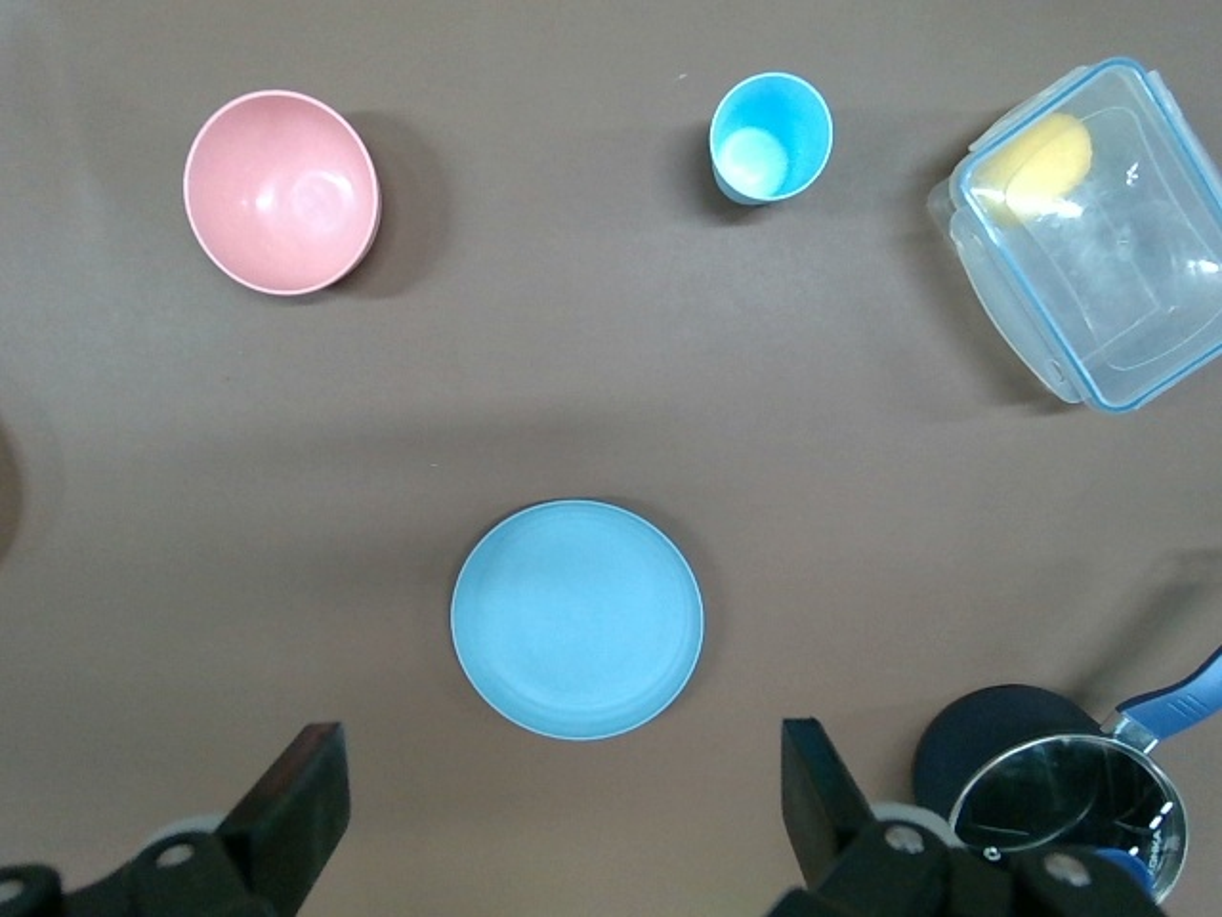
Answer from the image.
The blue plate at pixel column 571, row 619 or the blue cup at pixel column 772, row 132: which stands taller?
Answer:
The blue cup
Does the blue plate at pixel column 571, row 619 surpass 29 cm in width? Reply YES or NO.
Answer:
NO
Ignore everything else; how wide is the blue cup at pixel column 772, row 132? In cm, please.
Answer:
Approximately 8.3 cm
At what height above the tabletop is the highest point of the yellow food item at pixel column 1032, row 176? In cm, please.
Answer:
Approximately 5.6 cm
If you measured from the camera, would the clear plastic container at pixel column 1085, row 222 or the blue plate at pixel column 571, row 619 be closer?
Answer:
The clear plastic container
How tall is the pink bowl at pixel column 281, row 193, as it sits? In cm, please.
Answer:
Approximately 4.6 cm
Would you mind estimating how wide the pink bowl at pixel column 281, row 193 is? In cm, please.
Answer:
Approximately 13.6 cm
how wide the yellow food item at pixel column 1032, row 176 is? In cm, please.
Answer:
Approximately 7.8 cm
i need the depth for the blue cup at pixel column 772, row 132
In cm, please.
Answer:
Approximately 52.8 cm
